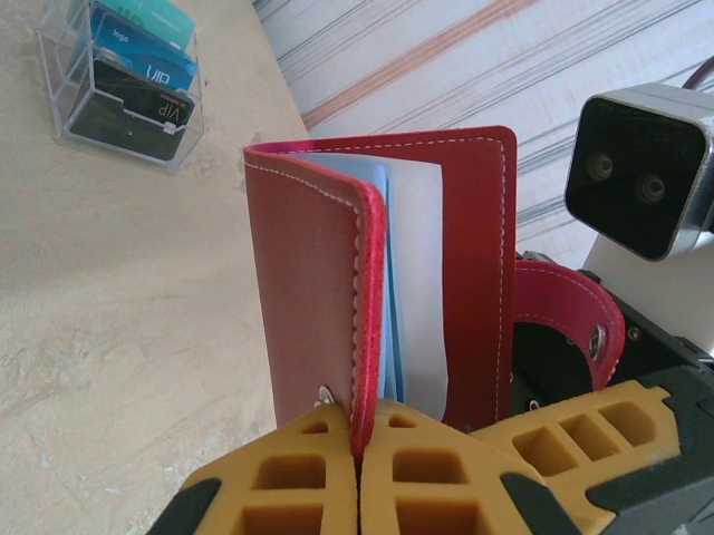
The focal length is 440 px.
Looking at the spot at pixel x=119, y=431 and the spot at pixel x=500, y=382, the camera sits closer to the spot at pixel x=500, y=382.
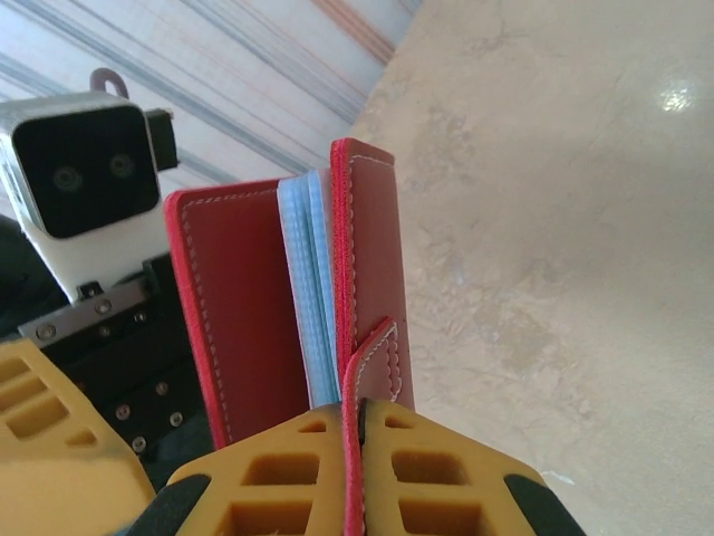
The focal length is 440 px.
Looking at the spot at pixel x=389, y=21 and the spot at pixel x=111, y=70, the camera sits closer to the spot at pixel x=111, y=70.
